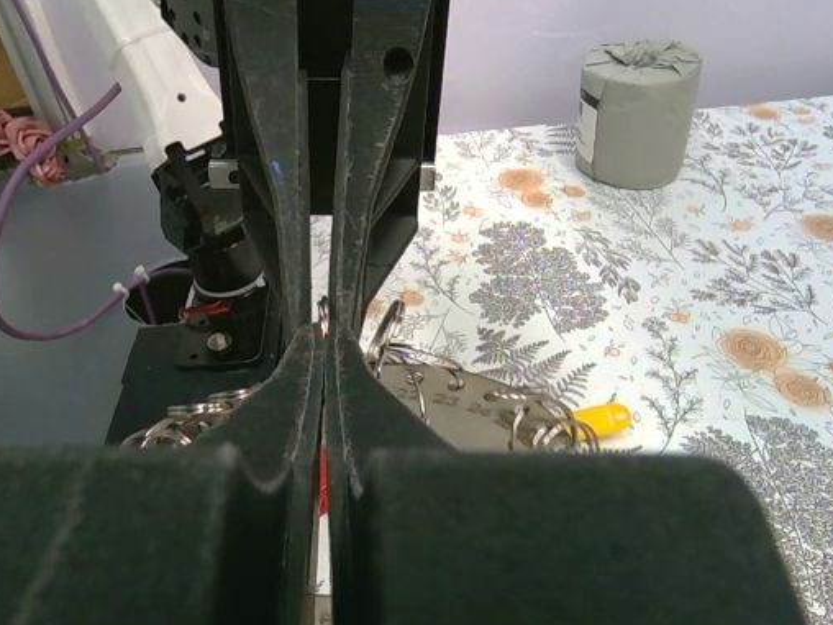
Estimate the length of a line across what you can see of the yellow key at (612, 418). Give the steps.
Actual size ≈ 2.7 cm
Endpoints: (587, 424), (631, 415)
Apparent size = √((631 - 587)² + (424 - 415)²) = 45 px
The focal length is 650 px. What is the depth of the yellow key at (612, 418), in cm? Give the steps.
Distance from the camera = focal length × actual size / apparent size = 650 × 2.7 / 45 = 39.0 cm
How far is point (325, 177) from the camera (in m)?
0.193
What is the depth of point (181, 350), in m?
0.519
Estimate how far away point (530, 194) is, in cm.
64.1
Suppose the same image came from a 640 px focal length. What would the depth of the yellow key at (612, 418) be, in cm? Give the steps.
Distance from the camera = focal length × actual size / apparent size = 640 × 2.7 / 45 = 38.4 cm
